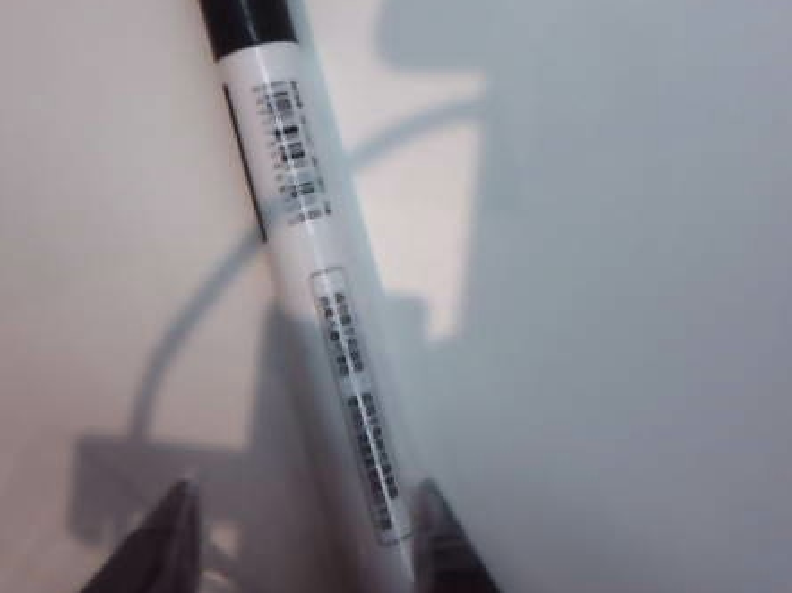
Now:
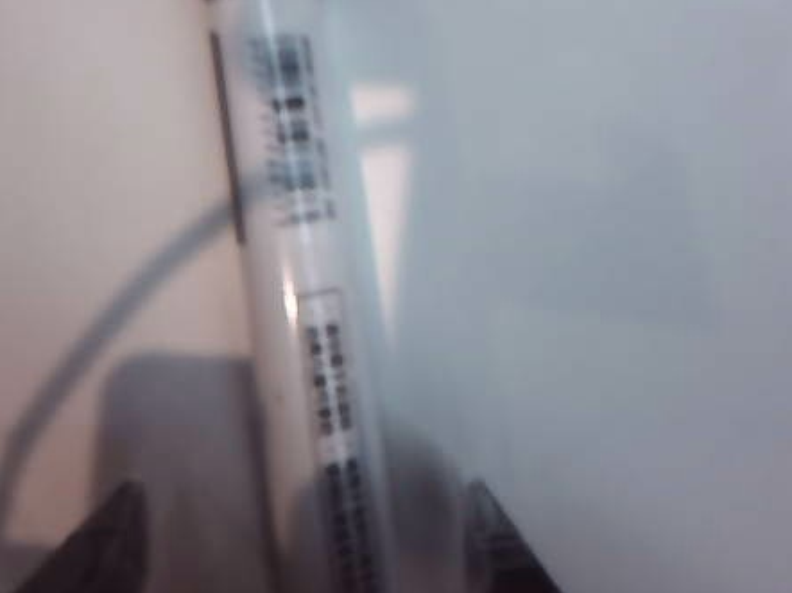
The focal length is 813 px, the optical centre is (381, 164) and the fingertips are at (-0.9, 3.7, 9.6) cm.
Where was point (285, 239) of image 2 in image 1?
[297, 232]
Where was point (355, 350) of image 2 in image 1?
[360, 311]
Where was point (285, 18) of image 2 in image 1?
[276, 69]
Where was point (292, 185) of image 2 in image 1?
[296, 192]
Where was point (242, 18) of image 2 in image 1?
[245, 73]
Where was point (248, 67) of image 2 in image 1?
[253, 108]
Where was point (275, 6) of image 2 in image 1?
[267, 61]
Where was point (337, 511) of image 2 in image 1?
[360, 432]
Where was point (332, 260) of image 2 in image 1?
[333, 245]
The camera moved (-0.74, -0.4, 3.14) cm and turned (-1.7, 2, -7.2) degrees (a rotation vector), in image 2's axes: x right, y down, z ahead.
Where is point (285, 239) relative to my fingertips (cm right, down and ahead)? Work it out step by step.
Same point in image 1: (297, 232)
Lens distortion: small
With the camera's turn undone = (297, 232) rotated by (1.7, -2, 7.2) degrees = (262, 195)
Shift in y = 195 - 239 = -44 px
Pixels from centre = 195 - 164 = 31 px
Depth = (focal length * move down - pixels from centre * move ahead) / shift = (813 * (-0.4) - 31 * 3.14) / (-44) = (-325.2 - 97.34) / (-44) = -422.54 / (-44) = 9.6 cm
Right of the camera = (x - centre x) * depth / focal length = (285 - 381) * 9.6 / 813 = -1.1 cm
Down from the camera = (y - centre y) * depth / focal length = (239 - 164) * 9.6 / 813 = 0.9 cm
From the fingertips = (right, down, depth) - fingertips = (-1.1, 0.9, 9.6) - (-0.9, 3.7, 9.6) = (-0.2, -2.8, 0.0) cm
Between the fingers? no
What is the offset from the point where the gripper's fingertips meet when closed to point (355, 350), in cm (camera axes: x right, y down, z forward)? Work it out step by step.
Same point in image 1: (360, 311)
Lens distortion: small
With the camera's turn undone = (360, 311) rotated by (1.7, -2, 7.2) degrees = (315, 281)
Shift in y = 281 - 350 = -69 px
Pixels from centre = 281 - 164 = 117 px
Depth = (focal length * move down - pixels from centre * move ahead) / shift = (813 * (-0.4) - 117 * 3.14) / (-69) = (-325.2 - 367.38) / (-69) = -692.58 / (-69) = 10.0 cm
Right of the camera = (x - centre x) * depth / focal length = (355 - 381) * 10.0 / 813 = -0.3 cm
Down from the camera = (y - centre y) * depth / focal length = (350 - 164) * 10.0 / 813 = 2.3 cm
From the fingertips = (right, down, depth) - fingertips = (-0.3, 2.3, 10.0) - (-0.9, 3.7, 9.6) = (0.6, -1.4, 0.4) cm
Between the fingers? maybe
